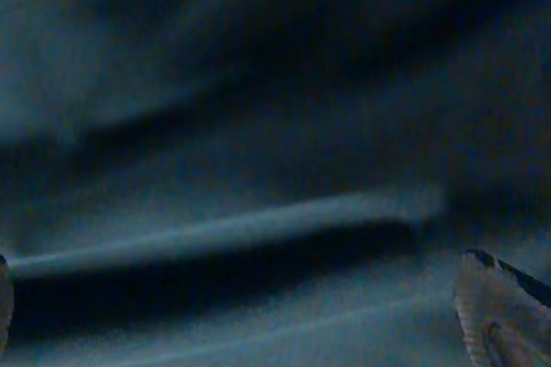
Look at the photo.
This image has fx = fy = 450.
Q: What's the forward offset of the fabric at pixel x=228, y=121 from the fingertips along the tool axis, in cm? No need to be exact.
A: 4 centimeters forward.
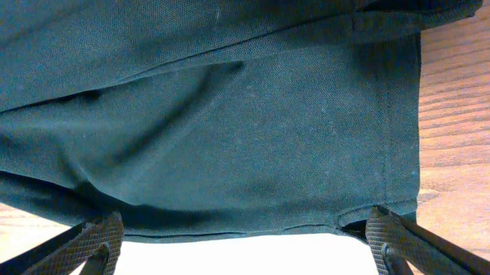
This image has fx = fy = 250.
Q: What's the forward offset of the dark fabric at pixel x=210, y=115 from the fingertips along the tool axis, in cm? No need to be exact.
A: 7 centimeters forward.
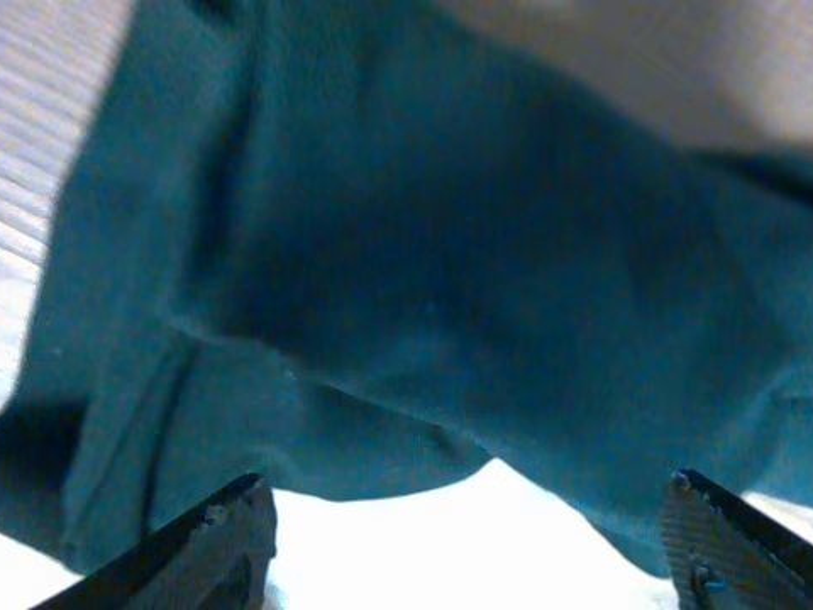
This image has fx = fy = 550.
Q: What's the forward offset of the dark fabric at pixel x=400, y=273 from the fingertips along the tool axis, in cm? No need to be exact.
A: 9 centimeters forward.
